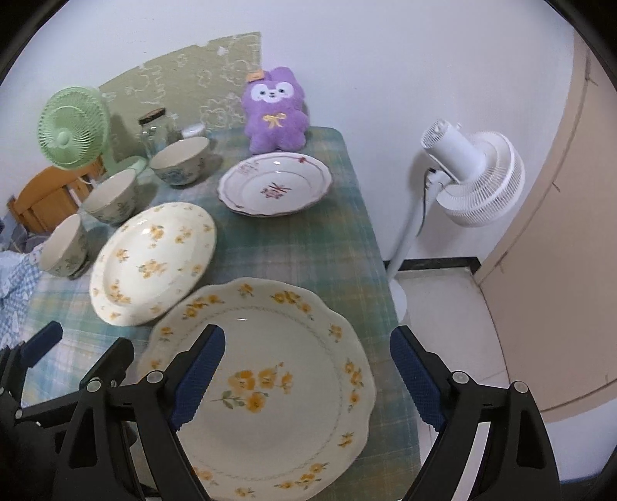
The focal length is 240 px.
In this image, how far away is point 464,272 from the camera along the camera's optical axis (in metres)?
1.141

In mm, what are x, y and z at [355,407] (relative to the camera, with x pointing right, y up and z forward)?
(39, -115, 165)

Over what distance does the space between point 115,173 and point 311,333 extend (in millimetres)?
648

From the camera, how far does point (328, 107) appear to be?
51.5 centimetres

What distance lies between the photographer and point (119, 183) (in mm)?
348

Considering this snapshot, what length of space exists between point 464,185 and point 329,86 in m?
0.416

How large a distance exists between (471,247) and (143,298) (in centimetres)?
131.2

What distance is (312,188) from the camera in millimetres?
360

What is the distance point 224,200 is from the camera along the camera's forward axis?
1.028 feet

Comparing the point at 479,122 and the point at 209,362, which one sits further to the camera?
the point at 479,122

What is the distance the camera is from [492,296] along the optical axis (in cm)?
96.7

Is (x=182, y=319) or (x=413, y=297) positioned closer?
(x=182, y=319)

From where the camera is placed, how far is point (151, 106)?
438 millimetres

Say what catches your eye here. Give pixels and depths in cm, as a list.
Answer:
- scalloped plate [266,381]: 19.8 cm
- table [308,254]: 29.5 cm

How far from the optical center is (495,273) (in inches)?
36.77

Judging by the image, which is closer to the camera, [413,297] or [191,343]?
[191,343]

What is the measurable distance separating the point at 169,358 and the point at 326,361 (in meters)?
0.154

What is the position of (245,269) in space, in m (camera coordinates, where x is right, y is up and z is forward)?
(-0.076, -0.006, 0.283)
